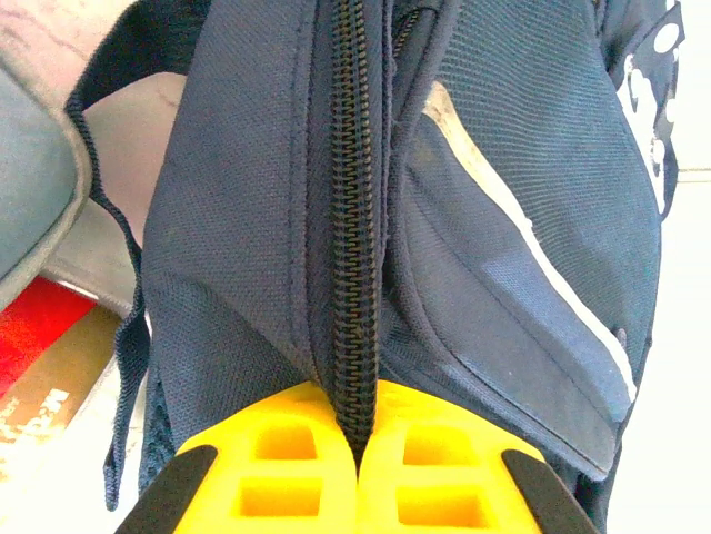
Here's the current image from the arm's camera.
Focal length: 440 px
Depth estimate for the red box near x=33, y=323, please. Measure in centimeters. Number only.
11.7
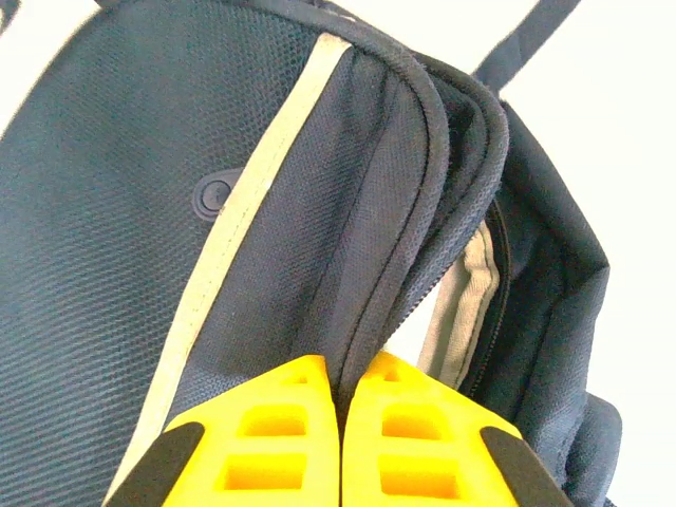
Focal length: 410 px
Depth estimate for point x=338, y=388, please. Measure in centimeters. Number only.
7.9
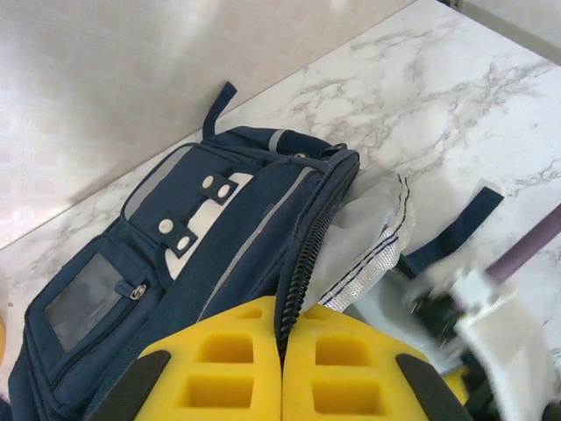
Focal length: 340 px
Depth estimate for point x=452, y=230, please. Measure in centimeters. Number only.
37.3
